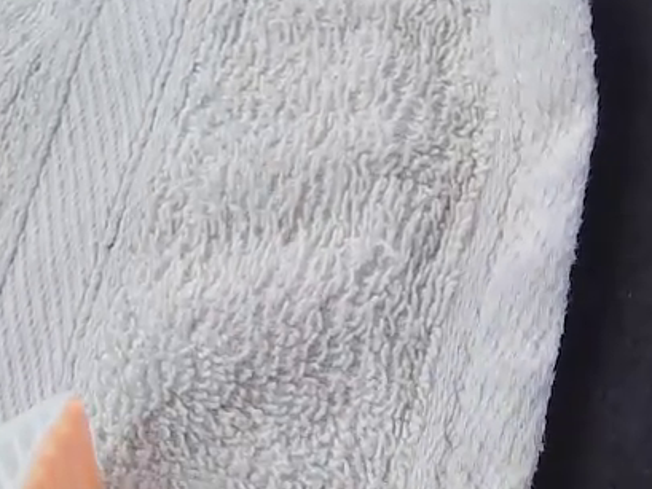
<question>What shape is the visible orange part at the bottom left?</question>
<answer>Roughly triangular, with a pointed top</answer>
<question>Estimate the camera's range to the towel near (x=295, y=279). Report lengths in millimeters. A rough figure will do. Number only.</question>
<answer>125</answer>
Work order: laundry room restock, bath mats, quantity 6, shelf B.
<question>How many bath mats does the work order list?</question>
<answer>The work order lists 6 bath mats.</answer>
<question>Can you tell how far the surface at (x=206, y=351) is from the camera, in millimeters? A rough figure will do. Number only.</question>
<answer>123</answer>
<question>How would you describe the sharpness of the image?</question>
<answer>Slightly soft, but the fabric loops are visible</answer>
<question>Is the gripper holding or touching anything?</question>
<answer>The orange-tipped finger is right at the pale cloth, but it's unclear whether it is touching it.</answer>
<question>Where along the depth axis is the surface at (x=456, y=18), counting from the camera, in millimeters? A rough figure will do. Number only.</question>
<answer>138</answer>
